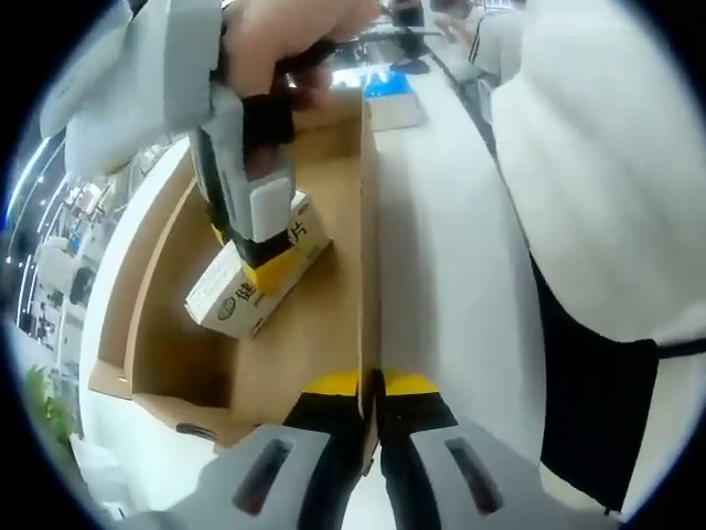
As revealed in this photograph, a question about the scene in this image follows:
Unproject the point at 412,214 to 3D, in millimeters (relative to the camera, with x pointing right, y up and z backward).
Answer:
(42, 49, -206)

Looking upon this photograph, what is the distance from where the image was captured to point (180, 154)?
536 mm

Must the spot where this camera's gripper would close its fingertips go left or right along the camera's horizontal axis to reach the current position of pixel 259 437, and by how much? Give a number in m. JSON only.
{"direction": "left", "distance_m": 0.029}

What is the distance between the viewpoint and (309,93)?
0.08 m

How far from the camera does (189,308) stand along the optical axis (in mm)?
124

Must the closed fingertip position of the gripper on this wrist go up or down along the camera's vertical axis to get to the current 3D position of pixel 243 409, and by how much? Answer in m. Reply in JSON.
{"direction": "down", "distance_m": 0.064}

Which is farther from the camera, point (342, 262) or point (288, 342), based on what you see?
point (342, 262)

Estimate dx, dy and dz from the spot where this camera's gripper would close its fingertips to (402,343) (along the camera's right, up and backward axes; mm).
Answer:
(28, -2, -33)

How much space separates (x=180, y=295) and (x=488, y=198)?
284mm

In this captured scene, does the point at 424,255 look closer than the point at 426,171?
Yes

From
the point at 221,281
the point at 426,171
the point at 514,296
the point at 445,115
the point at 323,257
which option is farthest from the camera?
the point at 445,115

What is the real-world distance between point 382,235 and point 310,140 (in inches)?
5.84

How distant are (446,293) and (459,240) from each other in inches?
1.95

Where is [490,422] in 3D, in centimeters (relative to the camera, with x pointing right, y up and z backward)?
(8.5, -10.4, -11.6)

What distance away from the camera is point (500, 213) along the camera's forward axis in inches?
7.45

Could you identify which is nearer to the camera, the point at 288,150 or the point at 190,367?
the point at 190,367

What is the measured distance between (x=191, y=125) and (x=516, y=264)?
0.22 m

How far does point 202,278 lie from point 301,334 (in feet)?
0.28

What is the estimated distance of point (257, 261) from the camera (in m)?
0.11

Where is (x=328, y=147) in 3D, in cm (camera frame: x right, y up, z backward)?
(-4.4, 14.2, -24.5)

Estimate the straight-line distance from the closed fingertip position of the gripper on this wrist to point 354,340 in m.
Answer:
0.04

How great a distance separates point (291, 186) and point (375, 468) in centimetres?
17.6

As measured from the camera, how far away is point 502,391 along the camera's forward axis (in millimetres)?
125

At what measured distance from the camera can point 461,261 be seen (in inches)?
6.95

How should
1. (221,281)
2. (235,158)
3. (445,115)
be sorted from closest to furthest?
(235,158) < (221,281) < (445,115)

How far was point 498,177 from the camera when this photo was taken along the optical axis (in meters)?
0.21

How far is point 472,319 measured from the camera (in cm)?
15.4
